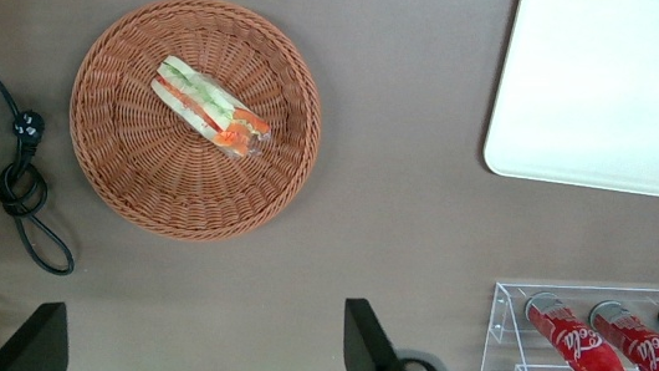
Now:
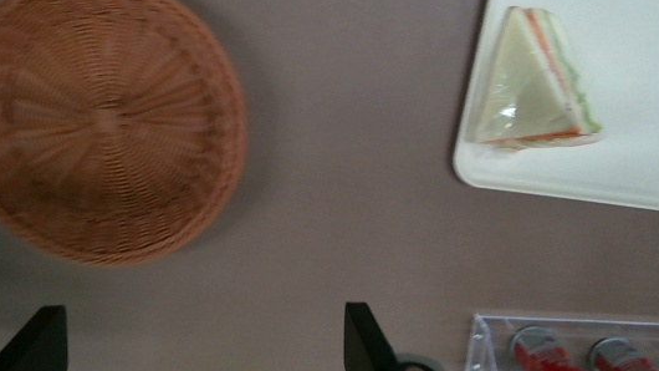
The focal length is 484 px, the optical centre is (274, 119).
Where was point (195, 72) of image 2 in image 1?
[274, 79]
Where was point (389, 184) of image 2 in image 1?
[430, 174]
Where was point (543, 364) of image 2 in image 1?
[555, 320]
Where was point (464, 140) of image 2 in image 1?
[492, 136]
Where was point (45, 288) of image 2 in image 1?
[135, 262]
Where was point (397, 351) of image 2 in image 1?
[432, 314]
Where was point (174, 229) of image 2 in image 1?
[258, 210]
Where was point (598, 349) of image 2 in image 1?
[597, 311]
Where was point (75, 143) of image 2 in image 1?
[170, 138]
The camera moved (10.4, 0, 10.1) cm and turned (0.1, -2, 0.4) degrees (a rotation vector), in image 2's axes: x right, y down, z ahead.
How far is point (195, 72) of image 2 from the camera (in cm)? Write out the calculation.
Same point in image 1: (274, 79)
Lens distortion: small
Corrected for the turn = (274, 79) rotated by (-0.1, 2, -0.4) degrees = (291, 80)
Disparity in x = 291 - 195 = 96 px
Pixels from centre = 291 - 274 = 17 px
Depth = (focal length × move right - pixels from centre × move ahead) / disparity = (484 × 10.4 - 17 × 10.1) / 96 = (5033.6 - 171.7) / 96 = 4861.9 / 96 = 50.6 cm
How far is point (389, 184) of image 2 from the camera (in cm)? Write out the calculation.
Same point in image 1: (430, 174)
Lens distortion: small
Corrected for the turn = (430, 174) rotated by (-0.1, 2, -0.4) degrees = (449, 174)
Disparity in x = 449 - 389 = 60 px
Pixels from centre = 449 - 274 = 175 px
Depth = (focal length × move right - pixels from centre × move ahead) / disparity = (484 × 10.4 - 175 × 10.1) / 60 = (5033.6 - 1767.5) / 60 = 3266.1 / 60 = 54.4 cm
